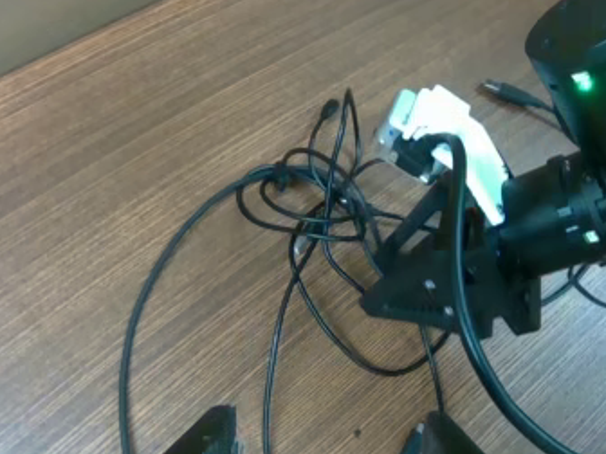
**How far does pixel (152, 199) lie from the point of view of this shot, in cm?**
40.3 centimetres.

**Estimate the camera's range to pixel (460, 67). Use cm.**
47.8 centimetres.

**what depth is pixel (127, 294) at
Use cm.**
37.6 centimetres.

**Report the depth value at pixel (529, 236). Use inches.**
11.2 inches.

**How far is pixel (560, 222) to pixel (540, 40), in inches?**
3.4 inches.

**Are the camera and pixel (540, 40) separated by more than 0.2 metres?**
Yes.

